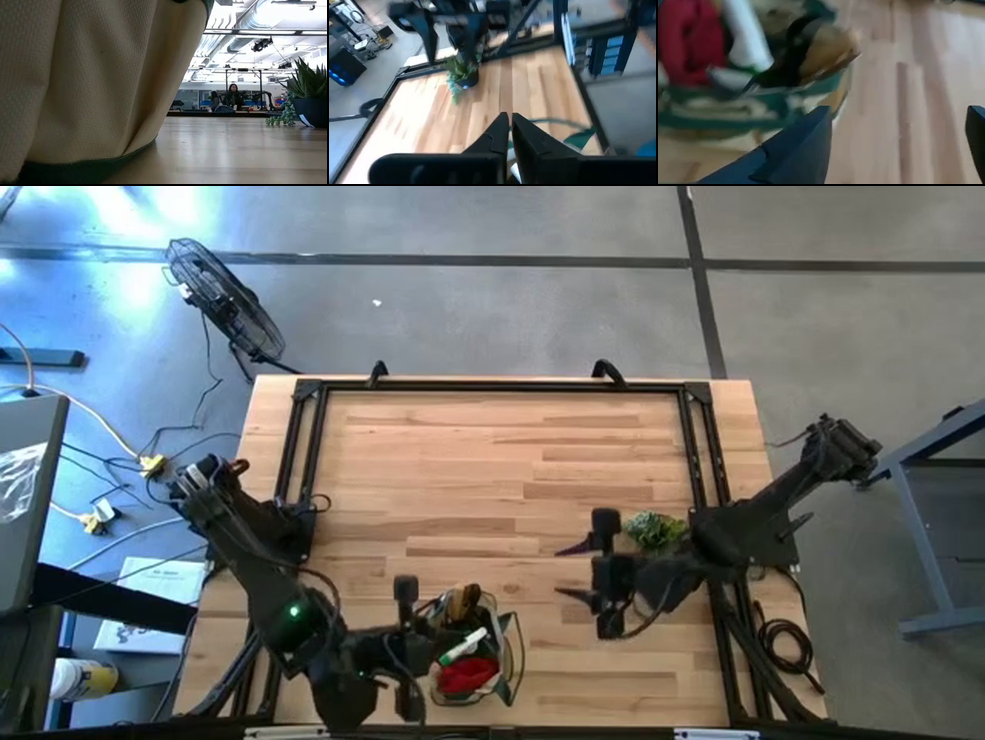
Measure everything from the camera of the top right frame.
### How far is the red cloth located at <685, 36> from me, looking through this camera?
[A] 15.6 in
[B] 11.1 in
B

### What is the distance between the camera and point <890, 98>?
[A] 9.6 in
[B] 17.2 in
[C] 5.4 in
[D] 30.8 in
B

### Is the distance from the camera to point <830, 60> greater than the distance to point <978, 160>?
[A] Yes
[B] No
A

